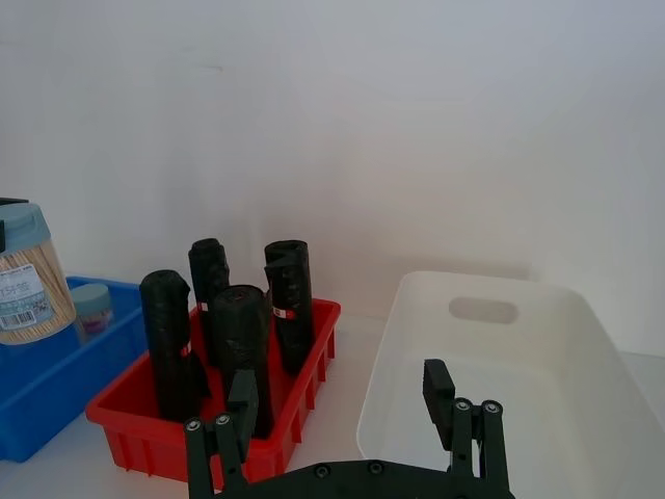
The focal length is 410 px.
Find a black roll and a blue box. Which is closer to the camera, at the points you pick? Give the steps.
Black roll: pixel (241, 319), depth ≈ 32.7 cm
Blue box: pixel (52, 376), depth ≈ 39.2 cm
Depths: 32.7 < 39.2
Closer: black roll
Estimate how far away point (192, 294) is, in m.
0.684
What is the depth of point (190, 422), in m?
0.139
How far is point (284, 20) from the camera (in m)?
0.503
